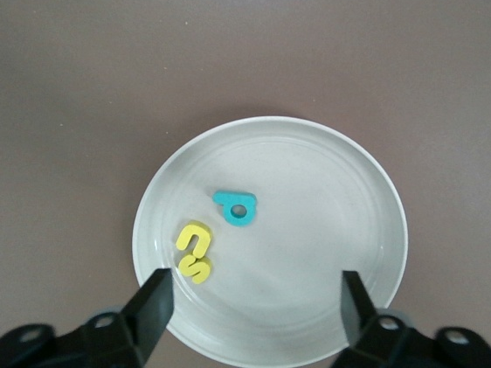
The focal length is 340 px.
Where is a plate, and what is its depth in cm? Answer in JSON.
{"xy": [265, 310], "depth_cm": 27.6}
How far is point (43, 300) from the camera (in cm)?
26.9
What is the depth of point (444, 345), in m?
0.097
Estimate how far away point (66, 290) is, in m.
0.268
